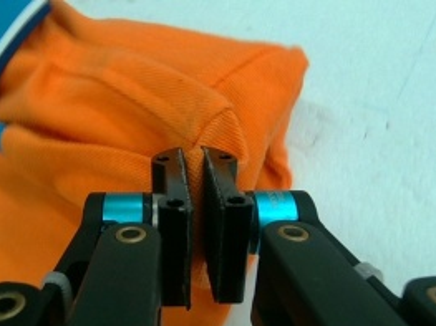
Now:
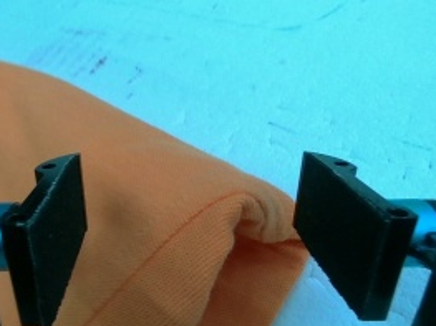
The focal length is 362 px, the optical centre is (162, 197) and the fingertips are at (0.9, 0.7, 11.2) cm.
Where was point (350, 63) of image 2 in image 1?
[313, 31]
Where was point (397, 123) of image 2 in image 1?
[356, 87]
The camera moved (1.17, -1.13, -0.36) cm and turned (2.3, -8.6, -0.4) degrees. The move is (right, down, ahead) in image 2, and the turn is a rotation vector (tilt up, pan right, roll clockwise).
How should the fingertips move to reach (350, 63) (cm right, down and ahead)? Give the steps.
Match in image 1: (313, 31)
Lens distortion: small
With the camera's turn undone = (313, 31) rotated by (-2.3, 8.6, 0.4) degrees = (379, 37)
Disparity in x = 379 − 350 = 29 px
Pixels from centre = 379 − 162 = 217 px
Depth = (focal length × move right − pixels from centre × move ahead) ÷ disparity = (362 × 1.17 − 217 × (-0.36)) ÷ 29 = (423.54 − (-78.12)) ÷ 29 = 501.66 ÷ 29 = 17.3 cm
Right of the camera ≈ 9.1 cm
Down from the camera ≈ -6.5 cm
From the fingertips = (right, down, depth) − fingertips = (9.1, -6.5, 17.3) − (0.9, 0.7, 11.2) = (8.2, -7.2, 6.1) cm
Between the fingers? no
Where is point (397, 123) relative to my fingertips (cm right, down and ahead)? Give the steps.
Match in image 1: (356, 87)
Lens distortion: small
With the camera's turn undone = (356, 87) rotated by (-2.3, 8.6, 0.4) degrees = (431, 94)
Disparity in x = 431 − 397 = 34 px
Pixels from centre = 431 − 162 = 269 px
Depth = (focal length × move right − pixels from centre × move ahead) ÷ disparity = (362 × 1.17 − 269 × (-0.36)) ÷ 34 = (423.54 − (-96.84)) ÷ 34 = 520.38 ÷ 34 = 15.3 cm
Right of the camera = (x − centre x) × depth ÷ focal length = (397 − 162) × 15.3 ÷ 362 = 9.9 cm
Down from the camera = (y − centre y) × depth ÷ focal length = (123 − 197) × 15.3 ÷ 362 = -3.1 cm
From the fingertips = (right, down, depth) − fingertips = (9.9, -3.1, 15.3) − (0.9, 0.7, 11.2) = (9.0, -3.8, 4.1) cm
Between the fingers? no
